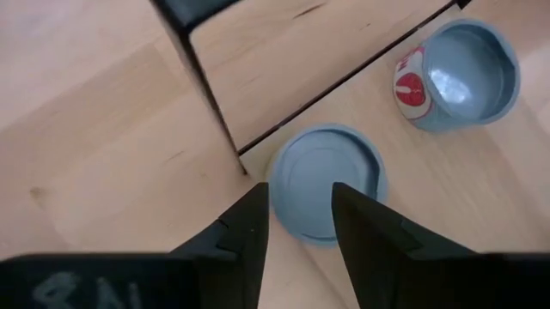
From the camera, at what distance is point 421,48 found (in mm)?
165

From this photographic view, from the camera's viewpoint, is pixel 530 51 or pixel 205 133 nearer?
pixel 205 133

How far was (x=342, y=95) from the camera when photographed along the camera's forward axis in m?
0.178

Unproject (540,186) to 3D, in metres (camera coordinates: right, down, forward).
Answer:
(0.193, 0.023, 0.199)

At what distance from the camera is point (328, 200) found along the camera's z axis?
137 millimetres

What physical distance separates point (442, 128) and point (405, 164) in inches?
1.29

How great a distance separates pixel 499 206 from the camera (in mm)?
192

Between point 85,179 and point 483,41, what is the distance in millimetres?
277

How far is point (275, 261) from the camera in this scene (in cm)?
20.6

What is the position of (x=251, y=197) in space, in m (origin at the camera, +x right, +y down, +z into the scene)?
(-0.007, 0.014, 0.089)

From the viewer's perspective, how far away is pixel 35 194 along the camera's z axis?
18.5 centimetres

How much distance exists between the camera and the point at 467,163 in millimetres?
190

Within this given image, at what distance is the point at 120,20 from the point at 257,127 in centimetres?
12.8

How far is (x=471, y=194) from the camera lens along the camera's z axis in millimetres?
189

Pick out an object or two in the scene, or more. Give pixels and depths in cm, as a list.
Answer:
- flat blue-lidded tin [326, 181]: 13.8 cm

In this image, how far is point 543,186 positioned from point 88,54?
344 mm

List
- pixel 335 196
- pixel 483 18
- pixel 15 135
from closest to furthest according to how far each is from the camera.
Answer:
1. pixel 335 196
2. pixel 15 135
3. pixel 483 18

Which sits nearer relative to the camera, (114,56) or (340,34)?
(114,56)
